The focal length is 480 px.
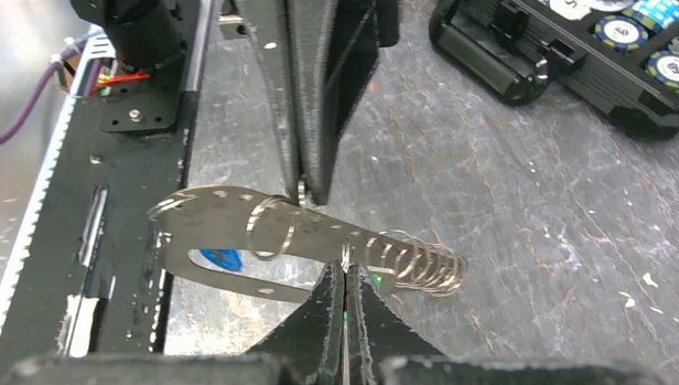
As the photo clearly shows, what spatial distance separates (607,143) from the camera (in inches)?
15.75

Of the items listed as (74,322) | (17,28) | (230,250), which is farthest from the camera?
(17,28)

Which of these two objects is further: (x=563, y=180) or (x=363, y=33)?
(x=563, y=180)

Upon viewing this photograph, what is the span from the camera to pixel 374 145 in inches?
16.39

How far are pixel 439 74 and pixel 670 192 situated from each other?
0.722 ft

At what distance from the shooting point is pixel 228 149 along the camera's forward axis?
0.425m

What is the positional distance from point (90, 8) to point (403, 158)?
0.283 m

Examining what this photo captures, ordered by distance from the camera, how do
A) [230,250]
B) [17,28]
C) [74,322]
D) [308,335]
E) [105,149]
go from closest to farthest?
[308,335]
[230,250]
[74,322]
[105,149]
[17,28]

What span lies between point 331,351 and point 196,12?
51.3 cm

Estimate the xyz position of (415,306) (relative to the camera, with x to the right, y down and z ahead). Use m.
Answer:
(0.054, 0.081, 0.335)

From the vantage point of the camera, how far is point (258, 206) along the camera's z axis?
160mm

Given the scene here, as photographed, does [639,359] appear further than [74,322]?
No

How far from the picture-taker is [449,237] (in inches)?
14.27

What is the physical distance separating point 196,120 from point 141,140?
2.02 inches

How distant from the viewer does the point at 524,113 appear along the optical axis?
42.4cm

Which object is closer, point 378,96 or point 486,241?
point 486,241

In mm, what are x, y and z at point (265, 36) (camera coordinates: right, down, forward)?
(-24, -49, 155)

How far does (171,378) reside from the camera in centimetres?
3.3

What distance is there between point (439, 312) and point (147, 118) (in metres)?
0.305

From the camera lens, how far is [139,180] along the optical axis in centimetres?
41.0

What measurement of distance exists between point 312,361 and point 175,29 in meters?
0.465

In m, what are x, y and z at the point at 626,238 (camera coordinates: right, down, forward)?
(0.217, 0.035, 0.351)

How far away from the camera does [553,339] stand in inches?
12.41
